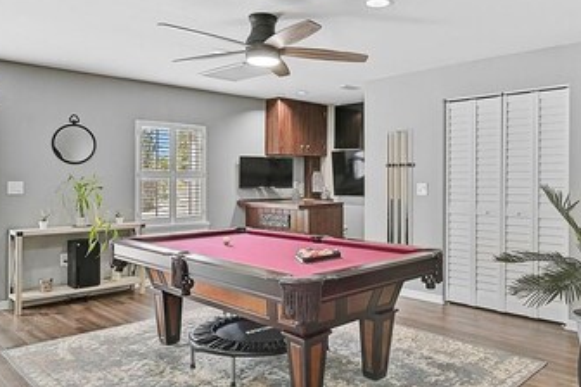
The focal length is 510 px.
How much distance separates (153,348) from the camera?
402 cm

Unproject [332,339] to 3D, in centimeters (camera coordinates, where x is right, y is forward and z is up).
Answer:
(36, 404, -115)

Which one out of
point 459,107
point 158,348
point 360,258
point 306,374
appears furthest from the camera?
point 459,107

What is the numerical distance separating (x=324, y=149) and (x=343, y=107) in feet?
2.36

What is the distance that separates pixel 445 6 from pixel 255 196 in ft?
15.7

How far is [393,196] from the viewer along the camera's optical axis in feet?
18.4

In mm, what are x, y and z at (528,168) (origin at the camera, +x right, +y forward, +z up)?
(2196, 4391, 231)

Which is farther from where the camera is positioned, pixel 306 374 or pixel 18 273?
pixel 18 273

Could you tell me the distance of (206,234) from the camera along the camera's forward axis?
4.61m

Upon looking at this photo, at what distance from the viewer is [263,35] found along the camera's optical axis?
3.54 metres

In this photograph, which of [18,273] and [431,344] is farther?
[18,273]

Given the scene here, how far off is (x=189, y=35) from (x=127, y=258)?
1.82 meters

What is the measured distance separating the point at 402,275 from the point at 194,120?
15.0 feet

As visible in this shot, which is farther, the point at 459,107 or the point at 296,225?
the point at 296,225

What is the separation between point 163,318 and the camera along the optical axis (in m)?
4.04

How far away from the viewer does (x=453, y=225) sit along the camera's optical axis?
16.5 ft

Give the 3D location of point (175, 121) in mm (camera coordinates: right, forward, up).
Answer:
(-1422, 6752, 932)

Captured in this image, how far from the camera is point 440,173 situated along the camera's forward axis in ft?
16.8

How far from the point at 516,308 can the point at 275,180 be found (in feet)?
13.7

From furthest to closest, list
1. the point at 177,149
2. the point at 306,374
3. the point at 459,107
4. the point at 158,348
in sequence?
the point at 177,149, the point at 459,107, the point at 158,348, the point at 306,374

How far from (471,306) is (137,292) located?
142 inches

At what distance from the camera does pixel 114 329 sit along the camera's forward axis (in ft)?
15.0

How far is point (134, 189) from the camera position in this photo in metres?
6.45
